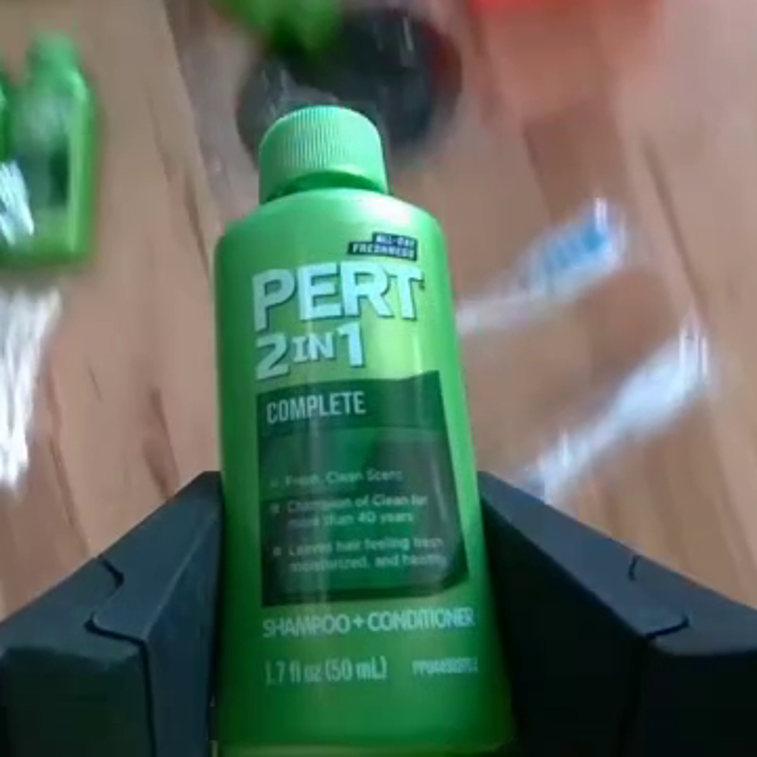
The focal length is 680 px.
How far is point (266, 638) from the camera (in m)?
0.08
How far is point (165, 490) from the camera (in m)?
0.28
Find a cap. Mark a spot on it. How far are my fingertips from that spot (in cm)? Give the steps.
Where the fingertips would meet: at (354, 493), depth ~ 10.9 cm
Cap: at (320, 150), depth ~ 10.8 cm
Forward = object depth - fingertip depth = 10.8 - 10.9 = -0.1 cm
Right of the fingertips ~ -0.5 cm
Down from the fingertips ~ -5.5 cm
Total distance = sqrt(forward**2 + right**2 + down**2) = sqrt((-0.1)**2 + (-0.5)**2 + (-5.5)**2) = 5.5 cm
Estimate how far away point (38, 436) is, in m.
0.29
